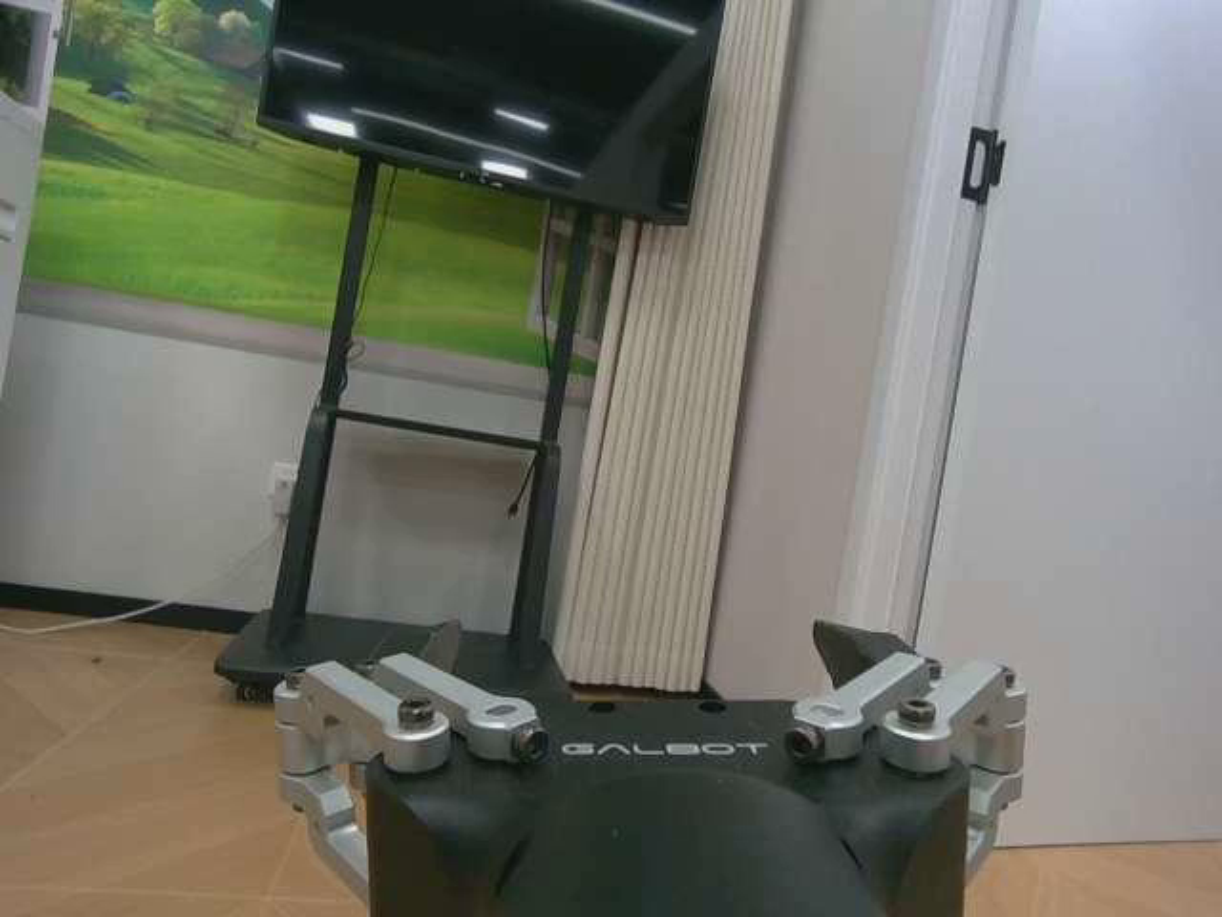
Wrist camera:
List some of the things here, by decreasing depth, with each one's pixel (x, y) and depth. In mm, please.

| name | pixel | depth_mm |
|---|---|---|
| beige folding curtain | [640, 572] | 1845 |
| white wall socket | [283, 478] | 1804 |
| green landscape mural | [159, 180] | 1757 |
| black flat-screen television | [600, 104] | 1698 |
| black TV stand | [283, 639] | 1526 |
| white door | [1077, 547] | 1375 |

